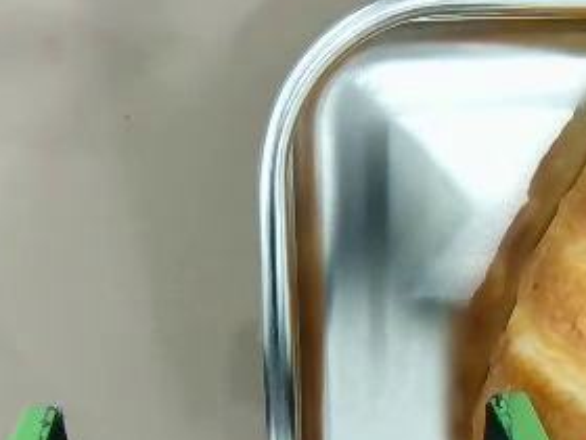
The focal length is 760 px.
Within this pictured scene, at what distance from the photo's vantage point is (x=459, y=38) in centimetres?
15.7

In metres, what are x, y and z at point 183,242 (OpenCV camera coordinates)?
(-0.025, 0.005, 0.171)

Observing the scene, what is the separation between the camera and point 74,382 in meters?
0.181

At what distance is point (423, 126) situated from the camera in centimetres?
16.3

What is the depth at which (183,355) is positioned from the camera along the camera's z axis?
179 millimetres

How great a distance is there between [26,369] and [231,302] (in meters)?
0.056

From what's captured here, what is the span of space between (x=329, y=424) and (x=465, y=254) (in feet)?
0.178

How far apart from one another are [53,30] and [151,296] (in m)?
0.065

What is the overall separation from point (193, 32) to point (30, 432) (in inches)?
3.44

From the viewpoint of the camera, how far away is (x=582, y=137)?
0.542 feet

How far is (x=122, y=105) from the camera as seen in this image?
16.1cm

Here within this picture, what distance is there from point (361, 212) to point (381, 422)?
56 millimetres

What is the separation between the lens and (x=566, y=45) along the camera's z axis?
6.21 inches

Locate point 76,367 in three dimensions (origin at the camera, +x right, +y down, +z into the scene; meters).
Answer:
(-0.053, 0.037, 0.180)

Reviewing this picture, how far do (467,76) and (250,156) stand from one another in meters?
0.051

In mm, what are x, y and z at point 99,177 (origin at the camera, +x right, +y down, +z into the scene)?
(-43, -10, 166)

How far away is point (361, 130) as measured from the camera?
16.3 centimetres

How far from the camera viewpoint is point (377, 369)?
0.182 meters
